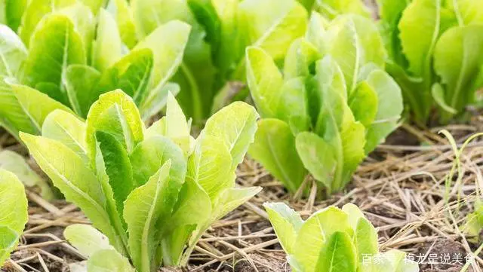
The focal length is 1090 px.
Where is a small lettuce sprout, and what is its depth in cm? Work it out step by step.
Location: (323, 102)
Endpoints: (285, 185), (362, 16)
Span in pixels = sqrt((362 - 285)^2 + (185 - 16)^2) = 186 px
Actual span: about 19.4 cm
Distance = focal length * actual span / span in pixels = 1090 * 19.4 / 186 = 113.7 cm
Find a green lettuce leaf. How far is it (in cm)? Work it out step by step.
Location: (73, 181)
Endpoints: (25, 133), (121, 248)
Span in pixels = sqrt((121 - 25)^2 + (248 - 133)^2) = 150 px
Actual span: about 13.4 cm
Distance = focal length * actual span / span in pixels = 1090 * 13.4 / 150 = 97.4 cm
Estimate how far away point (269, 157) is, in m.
1.153
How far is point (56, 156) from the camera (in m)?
0.961
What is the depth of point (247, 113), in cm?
99.5
